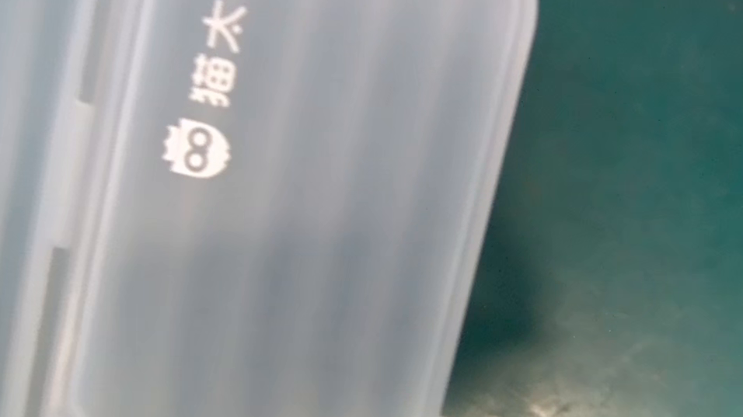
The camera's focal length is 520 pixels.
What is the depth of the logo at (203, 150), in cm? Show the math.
Actual size ≈ 1.2 cm
Opposite edges: (164, 141), (229, 157)
Apparent size = √((229 - 164)² + (157 - 141)²) = 67 px
Depth = focal length × actual size / apparent size = 520 × 1.2 / 67 = 9.3 cm
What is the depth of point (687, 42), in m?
0.115
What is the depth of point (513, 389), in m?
0.117
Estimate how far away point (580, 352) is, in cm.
11.9
